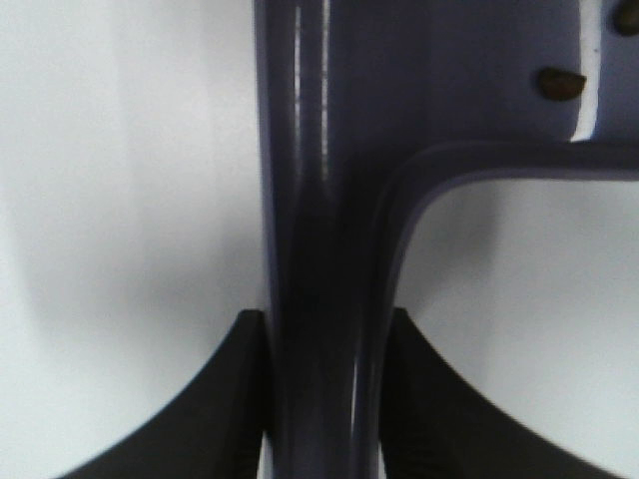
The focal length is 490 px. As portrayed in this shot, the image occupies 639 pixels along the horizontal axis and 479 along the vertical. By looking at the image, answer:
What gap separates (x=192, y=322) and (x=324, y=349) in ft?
0.11

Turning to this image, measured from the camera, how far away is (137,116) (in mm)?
102

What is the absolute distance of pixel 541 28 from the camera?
104 millimetres

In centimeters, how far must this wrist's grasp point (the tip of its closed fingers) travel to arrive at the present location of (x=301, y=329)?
0.7

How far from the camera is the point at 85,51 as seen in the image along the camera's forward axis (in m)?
0.10

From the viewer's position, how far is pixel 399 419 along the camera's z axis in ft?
0.30

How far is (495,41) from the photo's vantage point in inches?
4.11

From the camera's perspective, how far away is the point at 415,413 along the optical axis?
0.260ft

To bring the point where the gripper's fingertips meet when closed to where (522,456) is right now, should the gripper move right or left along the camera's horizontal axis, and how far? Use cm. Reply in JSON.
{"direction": "right", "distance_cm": 2.7}

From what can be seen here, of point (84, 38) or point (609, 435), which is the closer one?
point (84, 38)

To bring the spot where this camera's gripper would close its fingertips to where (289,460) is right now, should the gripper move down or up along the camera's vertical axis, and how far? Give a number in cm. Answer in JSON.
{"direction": "down", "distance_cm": 2.8}

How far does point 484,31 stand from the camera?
0.338 feet

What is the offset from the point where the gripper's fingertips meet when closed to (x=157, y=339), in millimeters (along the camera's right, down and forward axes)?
(-39, -2, 0)

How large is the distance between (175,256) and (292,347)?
3.5 cm

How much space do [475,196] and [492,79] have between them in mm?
26

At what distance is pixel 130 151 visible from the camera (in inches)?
4.12

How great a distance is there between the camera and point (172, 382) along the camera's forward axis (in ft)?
0.41

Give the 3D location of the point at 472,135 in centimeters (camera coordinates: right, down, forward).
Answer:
(3.5, -1.9, 11.2)

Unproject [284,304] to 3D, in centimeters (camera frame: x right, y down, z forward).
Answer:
(-0.8, 2.1, 11.7)

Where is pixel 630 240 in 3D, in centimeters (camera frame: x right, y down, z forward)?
(7.2, 0.5, 11.4)

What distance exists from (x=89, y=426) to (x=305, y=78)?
0.10m

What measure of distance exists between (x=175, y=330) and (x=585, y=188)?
10.3cm
